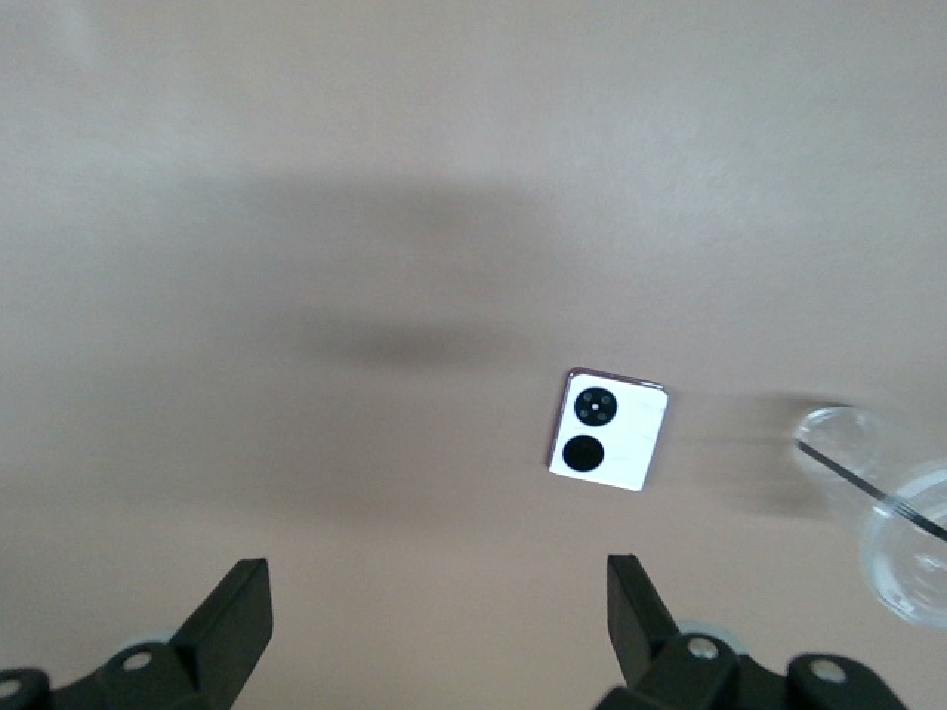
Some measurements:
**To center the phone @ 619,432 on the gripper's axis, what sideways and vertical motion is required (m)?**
It's 0.122 m right and 0.030 m down.

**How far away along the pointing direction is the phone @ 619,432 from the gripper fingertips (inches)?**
10.7 in from the fingertips.

